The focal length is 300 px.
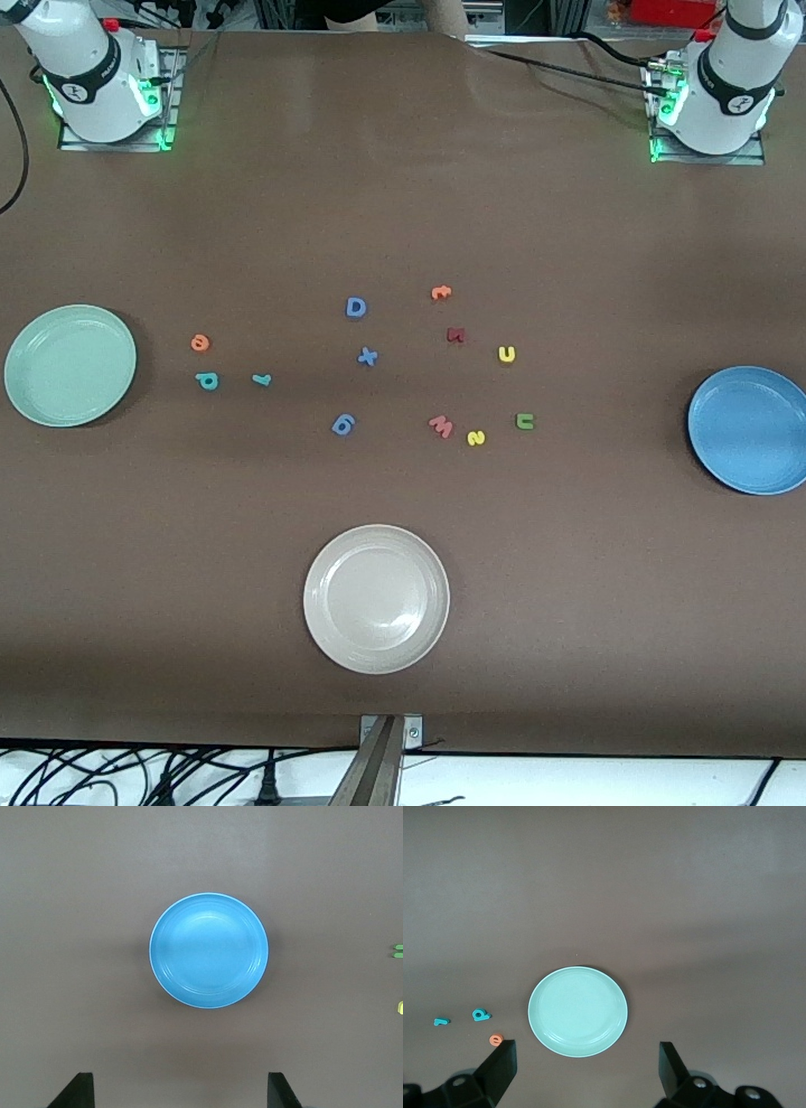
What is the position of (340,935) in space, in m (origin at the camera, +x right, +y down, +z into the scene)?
(0.238, -0.037, 0.508)

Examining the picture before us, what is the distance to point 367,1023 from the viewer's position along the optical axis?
1.794 feet

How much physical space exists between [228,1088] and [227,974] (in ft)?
0.79

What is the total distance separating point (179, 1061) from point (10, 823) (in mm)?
497

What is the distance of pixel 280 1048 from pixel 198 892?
12.87 inches

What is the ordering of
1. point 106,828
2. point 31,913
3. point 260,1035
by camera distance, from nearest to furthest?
point 106,828, point 31,913, point 260,1035

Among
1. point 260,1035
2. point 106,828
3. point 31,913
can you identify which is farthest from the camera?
point 260,1035

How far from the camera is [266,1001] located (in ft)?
1.76

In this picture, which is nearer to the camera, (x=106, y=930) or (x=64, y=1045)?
(x=106, y=930)

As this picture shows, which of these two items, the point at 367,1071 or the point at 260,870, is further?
the point at 367,1071

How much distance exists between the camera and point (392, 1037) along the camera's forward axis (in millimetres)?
554

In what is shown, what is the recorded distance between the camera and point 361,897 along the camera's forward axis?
1.620ft

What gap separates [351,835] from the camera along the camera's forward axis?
0.47m

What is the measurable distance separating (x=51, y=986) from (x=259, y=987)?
376mm

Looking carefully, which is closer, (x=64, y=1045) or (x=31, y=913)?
(x=31, y=913)

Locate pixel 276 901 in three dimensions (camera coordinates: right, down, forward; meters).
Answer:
(0.125, -0.092, 0.495)

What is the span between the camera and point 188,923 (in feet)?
1.64

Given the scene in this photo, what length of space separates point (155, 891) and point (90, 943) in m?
0.14

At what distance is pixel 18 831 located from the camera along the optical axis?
1.543 ft

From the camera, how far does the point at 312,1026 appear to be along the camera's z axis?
54.8 centimetres

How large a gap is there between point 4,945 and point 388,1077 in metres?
0.76

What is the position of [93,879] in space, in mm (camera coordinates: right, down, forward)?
(-177, -127, 487)

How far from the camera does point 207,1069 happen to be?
568 mm
